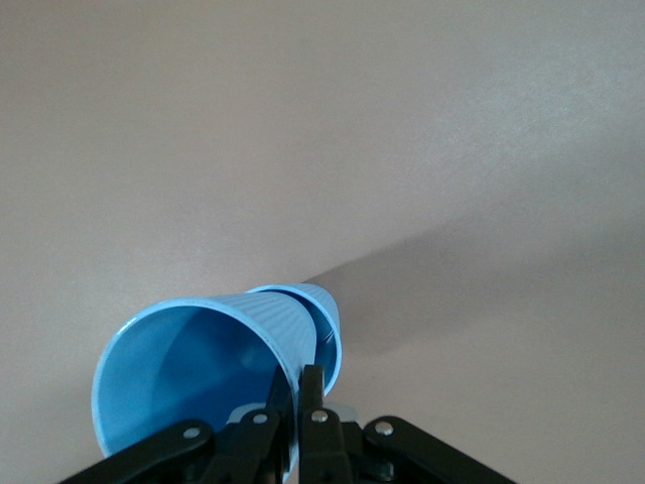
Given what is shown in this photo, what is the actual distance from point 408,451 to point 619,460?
1.084 feet

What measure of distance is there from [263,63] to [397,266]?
214mm

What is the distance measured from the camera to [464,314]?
32.8 centimetres

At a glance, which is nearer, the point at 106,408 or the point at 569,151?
the point at 106,408

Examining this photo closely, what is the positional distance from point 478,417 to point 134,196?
368mm

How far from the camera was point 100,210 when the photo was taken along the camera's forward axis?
1.225 feet

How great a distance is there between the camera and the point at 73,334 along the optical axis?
1.265ft

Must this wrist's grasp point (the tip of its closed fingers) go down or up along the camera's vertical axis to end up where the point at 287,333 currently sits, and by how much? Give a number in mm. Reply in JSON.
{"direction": "up", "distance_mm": 22}

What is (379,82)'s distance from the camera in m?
0.328

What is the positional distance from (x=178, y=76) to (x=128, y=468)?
0.344 meters

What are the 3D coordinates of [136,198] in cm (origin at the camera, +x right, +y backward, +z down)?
(-17.8, -36.7, -4.3)

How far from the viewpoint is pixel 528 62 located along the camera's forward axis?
1.017 feet

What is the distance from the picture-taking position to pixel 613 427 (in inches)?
12.36

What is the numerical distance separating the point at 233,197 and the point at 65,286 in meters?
0.197

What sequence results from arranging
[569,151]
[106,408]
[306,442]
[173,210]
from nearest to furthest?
[306,442]
[106,408]
[569,151]
[173,210]

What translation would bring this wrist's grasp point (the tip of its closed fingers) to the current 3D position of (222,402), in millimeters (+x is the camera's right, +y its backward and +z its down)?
(-44, -43, 25)

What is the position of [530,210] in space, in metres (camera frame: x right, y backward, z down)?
(0.167, -0.315, -0.027)

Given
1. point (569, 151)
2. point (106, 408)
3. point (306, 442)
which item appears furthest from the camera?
point (569, 151)

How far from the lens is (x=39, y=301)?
0.389m

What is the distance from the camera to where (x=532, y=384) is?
322mm

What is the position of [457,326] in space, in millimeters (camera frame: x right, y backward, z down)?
(112, -329, 70)

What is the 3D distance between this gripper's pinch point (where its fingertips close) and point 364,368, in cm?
19.1

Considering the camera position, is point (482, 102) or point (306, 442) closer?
point (306, 442)

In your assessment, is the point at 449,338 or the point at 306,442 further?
the point at 449,338

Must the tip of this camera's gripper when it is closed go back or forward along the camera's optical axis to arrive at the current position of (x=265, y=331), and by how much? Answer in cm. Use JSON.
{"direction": "back", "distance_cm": 2.7}

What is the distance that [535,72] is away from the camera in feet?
1.015

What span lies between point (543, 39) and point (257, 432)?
1.150ft
